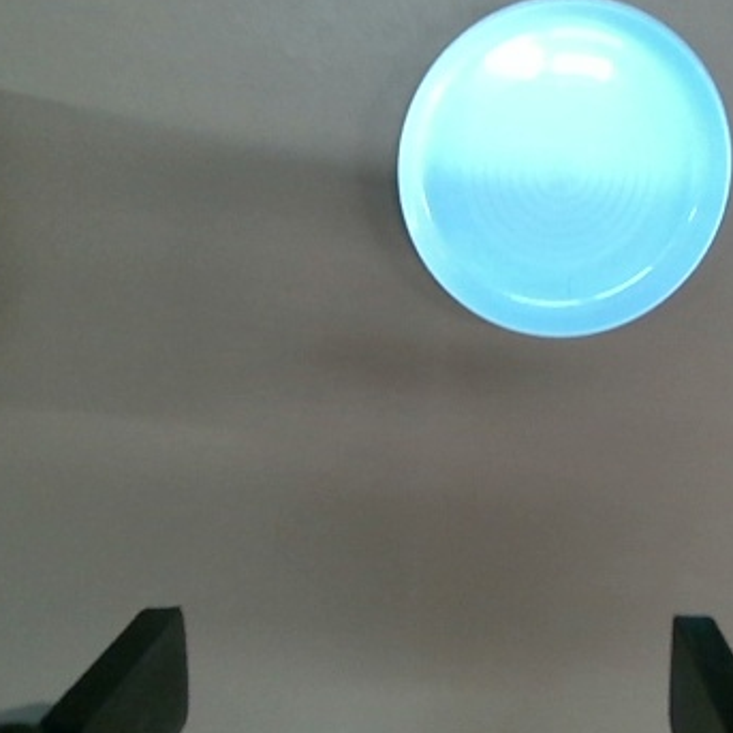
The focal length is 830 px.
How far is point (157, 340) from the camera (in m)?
0.488
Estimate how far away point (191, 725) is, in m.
0.572
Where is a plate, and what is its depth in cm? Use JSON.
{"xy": [567, 139], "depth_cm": 46.7}
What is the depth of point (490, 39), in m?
0.442
